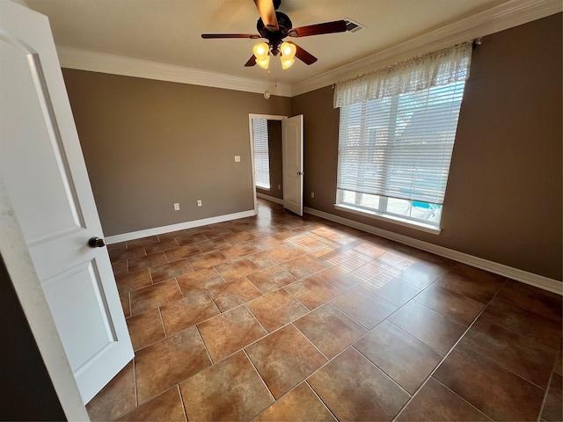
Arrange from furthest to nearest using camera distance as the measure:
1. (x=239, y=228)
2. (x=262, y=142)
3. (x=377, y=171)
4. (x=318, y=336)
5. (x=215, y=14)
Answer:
1. (x=262, y=142)
2. (x=239, y=228)
3. (x=377, y=171)
4. (x=215, y=14)
5. (x=318, y=336)

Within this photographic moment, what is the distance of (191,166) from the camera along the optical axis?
387 cm

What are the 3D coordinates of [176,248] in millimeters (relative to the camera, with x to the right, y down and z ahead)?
(-1524, 542, 3201)

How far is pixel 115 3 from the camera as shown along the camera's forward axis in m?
1.93

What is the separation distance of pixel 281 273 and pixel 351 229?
6.18 ft

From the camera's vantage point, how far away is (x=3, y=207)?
22.6 inches

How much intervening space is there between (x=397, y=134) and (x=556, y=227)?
1829 millimetres

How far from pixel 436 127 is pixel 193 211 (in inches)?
153

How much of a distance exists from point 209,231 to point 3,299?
336 centimetres

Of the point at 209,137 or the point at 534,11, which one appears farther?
the point at 209,137

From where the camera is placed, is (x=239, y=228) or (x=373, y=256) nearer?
(x=373, y=256)

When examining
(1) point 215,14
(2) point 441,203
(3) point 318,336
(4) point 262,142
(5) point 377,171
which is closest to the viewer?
(3) point 318,336

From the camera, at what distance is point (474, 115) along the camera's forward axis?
236cm

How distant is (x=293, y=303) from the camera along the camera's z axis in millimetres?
2004

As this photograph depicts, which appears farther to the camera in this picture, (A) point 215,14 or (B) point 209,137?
(B) point 209,137

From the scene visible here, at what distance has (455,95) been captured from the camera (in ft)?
8.05

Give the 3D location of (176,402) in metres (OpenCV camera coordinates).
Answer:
(-0.59, 1.07, 1.23)

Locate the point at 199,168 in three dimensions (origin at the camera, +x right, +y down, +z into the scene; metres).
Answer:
(-1.47, -0.76, 3.96)

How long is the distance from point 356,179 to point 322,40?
2.02 m

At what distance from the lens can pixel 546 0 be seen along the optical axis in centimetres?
183

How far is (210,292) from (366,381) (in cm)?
150

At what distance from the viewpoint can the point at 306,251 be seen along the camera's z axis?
3041mm

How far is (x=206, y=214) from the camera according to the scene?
13.8 feet
